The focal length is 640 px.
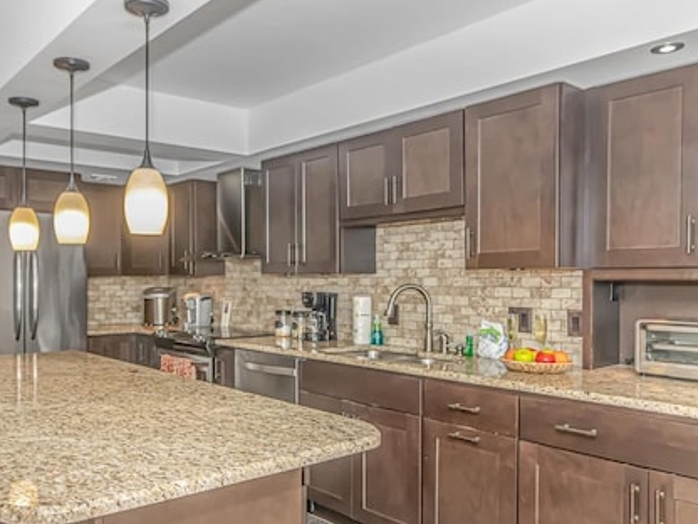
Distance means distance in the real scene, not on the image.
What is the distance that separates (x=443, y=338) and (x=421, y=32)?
1.64 m

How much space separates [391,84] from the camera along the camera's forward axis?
3.52 metres

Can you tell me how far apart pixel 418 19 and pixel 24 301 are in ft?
11.0

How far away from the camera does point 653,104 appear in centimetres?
274

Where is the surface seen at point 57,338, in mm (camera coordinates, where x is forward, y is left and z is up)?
(4610, 2214, -579)

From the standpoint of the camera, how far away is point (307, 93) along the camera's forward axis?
13.2ft

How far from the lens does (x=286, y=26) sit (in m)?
3.03

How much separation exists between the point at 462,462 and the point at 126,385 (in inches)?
58.9

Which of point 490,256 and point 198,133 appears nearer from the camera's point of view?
point 490,256

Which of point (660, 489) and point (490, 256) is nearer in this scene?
point (660, 489)

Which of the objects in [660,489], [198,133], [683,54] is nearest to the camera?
[660,489]

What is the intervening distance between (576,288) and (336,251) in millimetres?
1417

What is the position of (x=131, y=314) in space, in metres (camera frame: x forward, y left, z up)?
(5.81, 2.05, -0.50)

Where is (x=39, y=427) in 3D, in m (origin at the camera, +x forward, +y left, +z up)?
(1.69, 0.87, -0.47)

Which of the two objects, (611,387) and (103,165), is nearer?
(611,387)

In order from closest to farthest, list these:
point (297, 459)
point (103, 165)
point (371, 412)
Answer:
point (297, 459) < point (371, 412) < point (103, 165)

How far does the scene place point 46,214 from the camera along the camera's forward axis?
15.4 feet

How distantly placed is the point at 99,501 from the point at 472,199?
96.9 inches

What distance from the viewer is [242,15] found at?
289 centimetres

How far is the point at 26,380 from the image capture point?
250 cm

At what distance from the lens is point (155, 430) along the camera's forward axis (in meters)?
1.68

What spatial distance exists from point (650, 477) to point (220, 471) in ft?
5.42

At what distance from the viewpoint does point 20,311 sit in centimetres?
440
